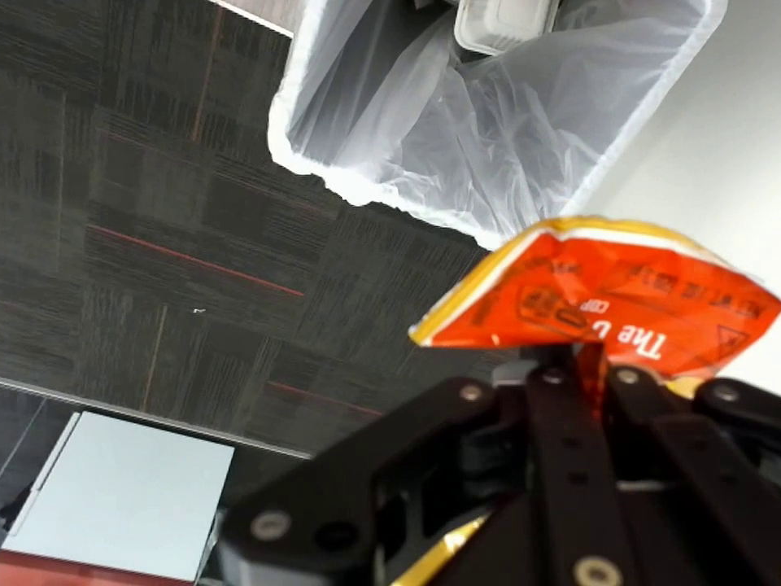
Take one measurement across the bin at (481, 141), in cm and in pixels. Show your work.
Real size ≈ 41.0 cm
Edge pixels: (269, 124), (643, 124)
Size in pixels = 643 − 269 = 374 px
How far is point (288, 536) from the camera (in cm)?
8.3
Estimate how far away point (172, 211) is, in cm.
161.4
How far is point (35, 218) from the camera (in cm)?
163.5
